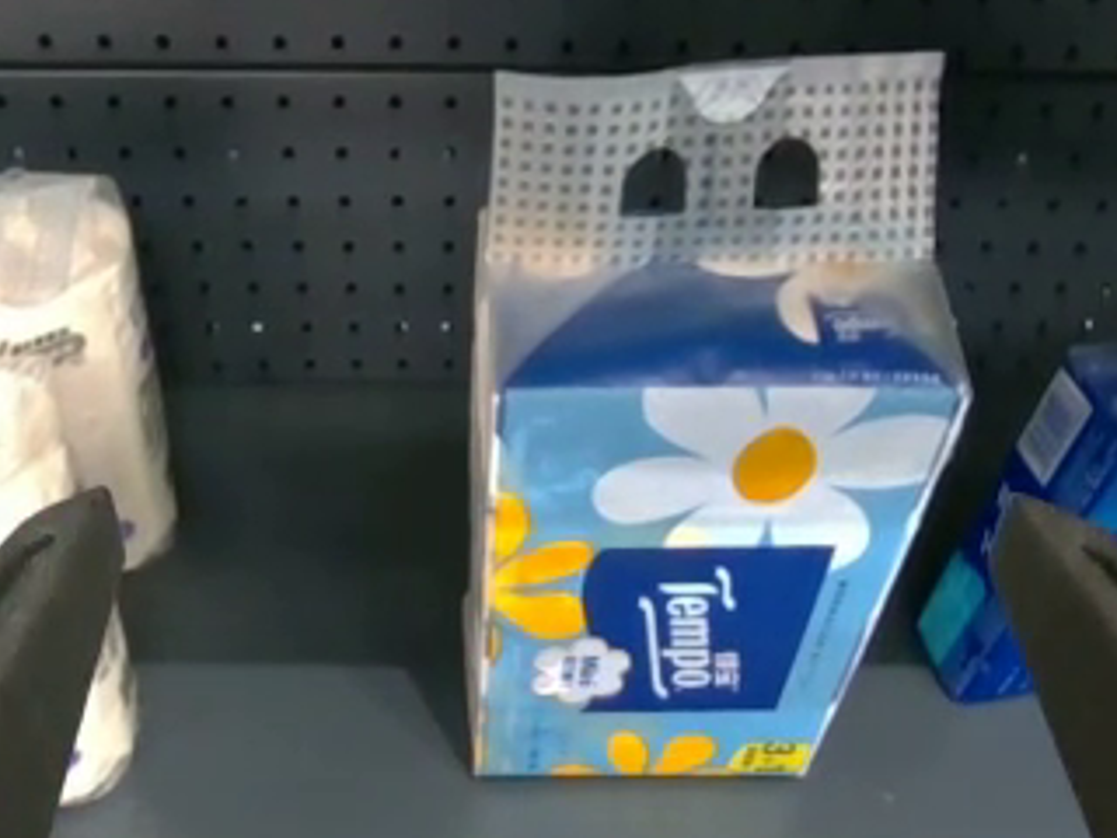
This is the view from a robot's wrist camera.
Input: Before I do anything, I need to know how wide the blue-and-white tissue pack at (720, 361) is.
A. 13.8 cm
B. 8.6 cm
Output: A.
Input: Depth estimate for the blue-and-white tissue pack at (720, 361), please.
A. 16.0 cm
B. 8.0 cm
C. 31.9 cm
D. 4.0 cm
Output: C.
